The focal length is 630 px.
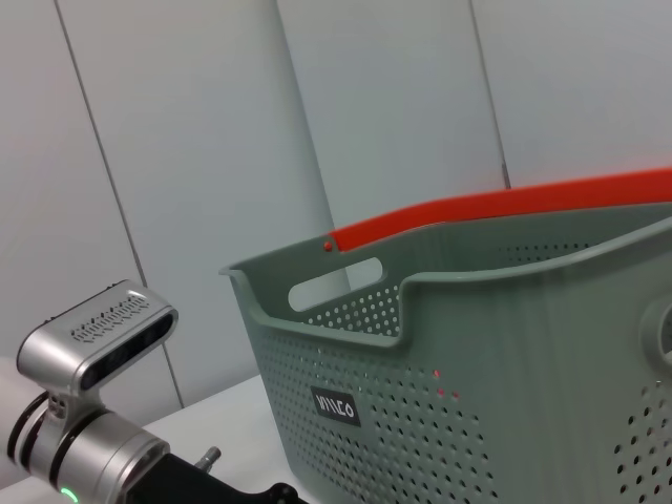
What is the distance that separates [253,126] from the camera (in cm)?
89.8

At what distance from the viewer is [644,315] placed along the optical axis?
285 mm

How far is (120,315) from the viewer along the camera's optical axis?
0.400 m

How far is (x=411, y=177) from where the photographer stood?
0.707 m

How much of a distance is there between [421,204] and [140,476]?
384 millimetres

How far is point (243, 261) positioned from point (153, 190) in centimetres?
34.2

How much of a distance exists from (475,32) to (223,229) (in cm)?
46.2

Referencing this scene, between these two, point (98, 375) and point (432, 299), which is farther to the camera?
point (98, 375)

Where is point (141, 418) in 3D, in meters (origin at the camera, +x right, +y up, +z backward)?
(-0.264, -0.216, -0.843)

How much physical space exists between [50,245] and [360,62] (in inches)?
17.10

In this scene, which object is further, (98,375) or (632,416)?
(98,375)

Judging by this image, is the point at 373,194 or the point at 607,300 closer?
the point at 607,300

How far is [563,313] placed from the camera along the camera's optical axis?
0.268 metres

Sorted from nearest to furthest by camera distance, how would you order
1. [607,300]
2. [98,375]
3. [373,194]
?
[607,300], [98,375], [373,194]

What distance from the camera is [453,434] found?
12.72 inches

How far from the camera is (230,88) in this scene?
0.879m

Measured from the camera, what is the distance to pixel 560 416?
27.7cm

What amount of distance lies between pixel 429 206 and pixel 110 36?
467mm

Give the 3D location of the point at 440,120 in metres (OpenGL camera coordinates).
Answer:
(0.098, 0.133, -0.633)

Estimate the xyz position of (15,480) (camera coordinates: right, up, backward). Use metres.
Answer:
(-0.387, -0.268, -0.759)

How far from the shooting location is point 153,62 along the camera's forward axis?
83.0 cm

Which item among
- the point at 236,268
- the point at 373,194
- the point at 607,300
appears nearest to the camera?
the point at 607,300

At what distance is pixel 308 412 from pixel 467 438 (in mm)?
169
